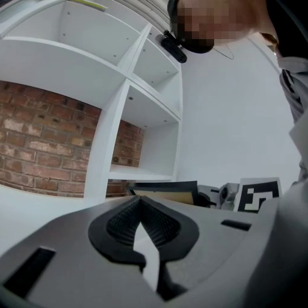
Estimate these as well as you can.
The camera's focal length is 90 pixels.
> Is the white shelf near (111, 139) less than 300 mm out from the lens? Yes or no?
yes
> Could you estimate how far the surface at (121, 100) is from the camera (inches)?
Estimated at 7.2 in.
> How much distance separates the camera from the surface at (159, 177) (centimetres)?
Close to 29.6 cm.
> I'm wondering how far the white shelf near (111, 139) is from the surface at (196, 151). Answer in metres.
Estimated: 0.614 m.
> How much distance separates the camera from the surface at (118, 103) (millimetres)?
It's about 179 mm away.
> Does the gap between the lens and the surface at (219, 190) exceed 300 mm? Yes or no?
no
